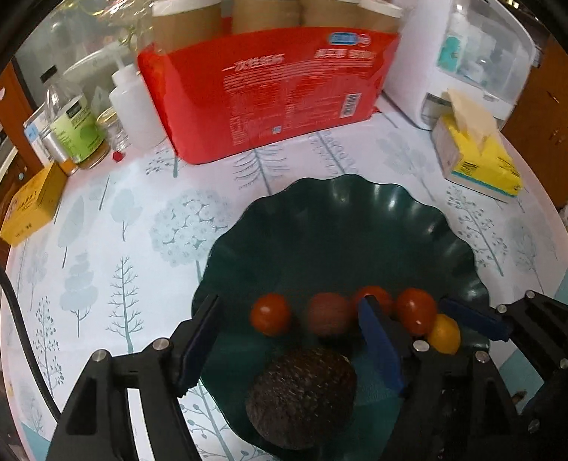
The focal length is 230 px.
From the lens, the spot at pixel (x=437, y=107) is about 24 cm away.
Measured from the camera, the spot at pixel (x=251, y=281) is 17 cm away.
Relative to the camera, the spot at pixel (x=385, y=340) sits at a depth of 8 cm.
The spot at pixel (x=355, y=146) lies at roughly 26 cm from the camera.
